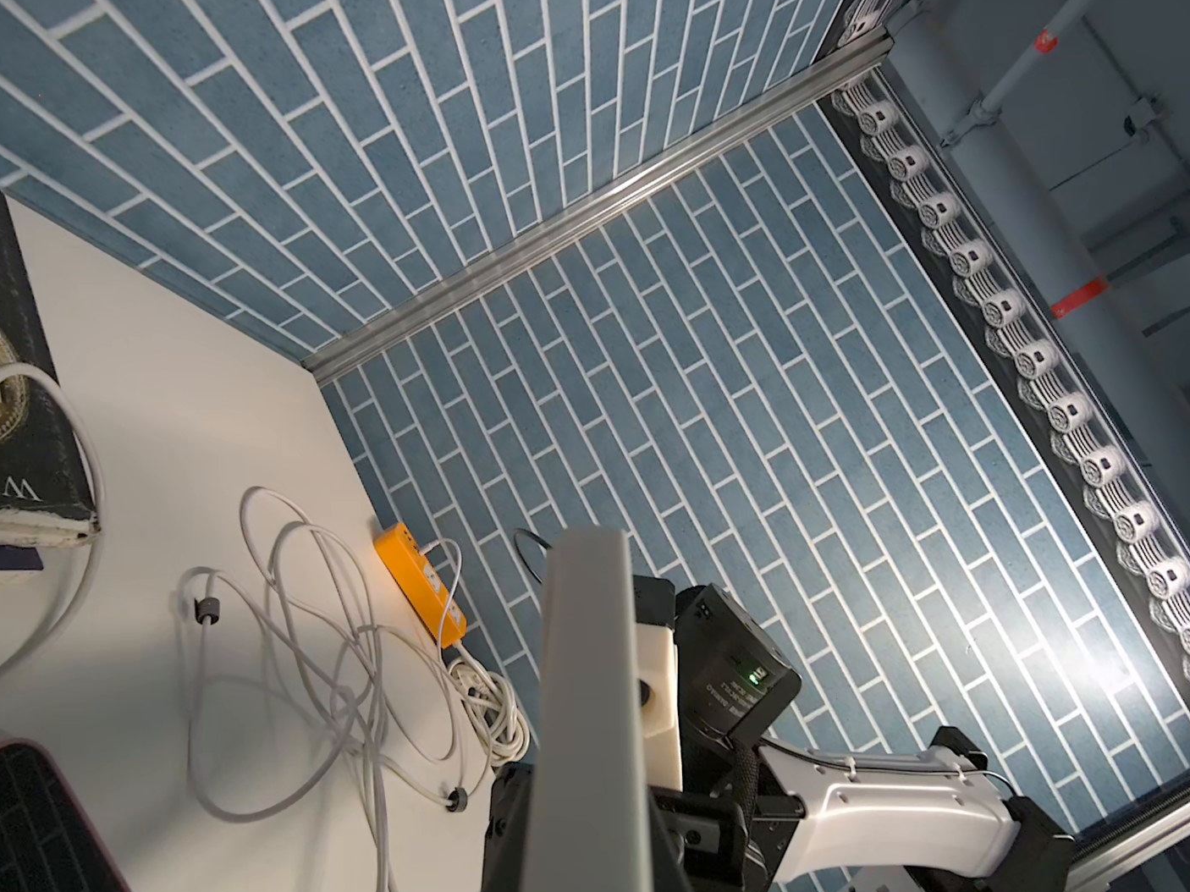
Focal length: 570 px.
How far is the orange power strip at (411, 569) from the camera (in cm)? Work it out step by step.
Actual size ≈ 15.9 cm
Edges: (386, 530), (458, 641)
Apparent size = √((458 − 386)² + (641 − 530)²) = 132 px
Distance = focal length × actual size ÷ apparent size = 570 × 15.9 ÷ 132 = 68.7 cm
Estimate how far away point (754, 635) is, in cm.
27.4
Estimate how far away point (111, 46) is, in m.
0.36
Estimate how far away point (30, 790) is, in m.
0.22
